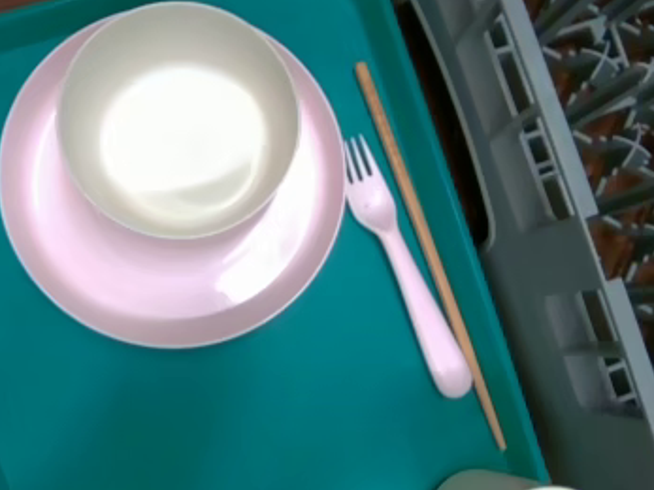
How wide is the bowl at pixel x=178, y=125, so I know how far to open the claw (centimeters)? Looks like 12.7 cm.
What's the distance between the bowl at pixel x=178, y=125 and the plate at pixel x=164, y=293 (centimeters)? About 9.5 cm, straight-line.
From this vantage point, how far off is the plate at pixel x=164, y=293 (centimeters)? The depth is 34.0 cm.
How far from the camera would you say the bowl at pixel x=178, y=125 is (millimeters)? I'd say 344 mm.
